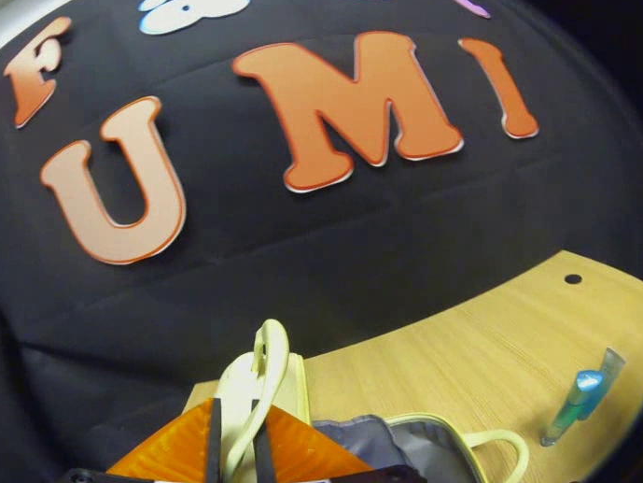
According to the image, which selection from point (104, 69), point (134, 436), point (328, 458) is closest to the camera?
point (328, 458)

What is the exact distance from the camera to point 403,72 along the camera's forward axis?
20.28 inches

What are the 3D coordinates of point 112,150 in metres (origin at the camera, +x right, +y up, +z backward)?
(-0.383, 0.216, -0.444)

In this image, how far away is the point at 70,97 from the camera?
37.9 cm

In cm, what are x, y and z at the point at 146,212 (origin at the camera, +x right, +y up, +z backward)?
(-32.8, 7.1, -49.1)

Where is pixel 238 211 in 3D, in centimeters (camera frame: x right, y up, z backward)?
(-15.2, 6.5, -53.6)

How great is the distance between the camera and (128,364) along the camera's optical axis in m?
0.56

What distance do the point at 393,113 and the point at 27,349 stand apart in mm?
1074

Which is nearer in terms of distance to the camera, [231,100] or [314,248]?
[231,100]

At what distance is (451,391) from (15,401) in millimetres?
923

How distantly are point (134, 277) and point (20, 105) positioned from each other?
0.57m

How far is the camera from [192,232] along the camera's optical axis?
525mm

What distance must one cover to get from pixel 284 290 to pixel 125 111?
0.52 meters

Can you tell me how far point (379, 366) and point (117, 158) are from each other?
707mm

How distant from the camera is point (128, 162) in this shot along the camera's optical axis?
0.46m

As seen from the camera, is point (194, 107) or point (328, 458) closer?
point (328, 458)

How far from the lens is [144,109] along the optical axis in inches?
17.25

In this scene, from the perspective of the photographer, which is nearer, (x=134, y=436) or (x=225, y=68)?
(x=225, y=68)

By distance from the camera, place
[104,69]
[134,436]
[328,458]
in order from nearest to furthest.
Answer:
[328,458]
[104,69]
[134,436]

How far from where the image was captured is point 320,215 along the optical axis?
0.57m

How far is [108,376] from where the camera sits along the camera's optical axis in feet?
1.80

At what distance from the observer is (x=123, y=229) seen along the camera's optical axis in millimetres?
489

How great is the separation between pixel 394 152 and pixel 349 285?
0.32 metres
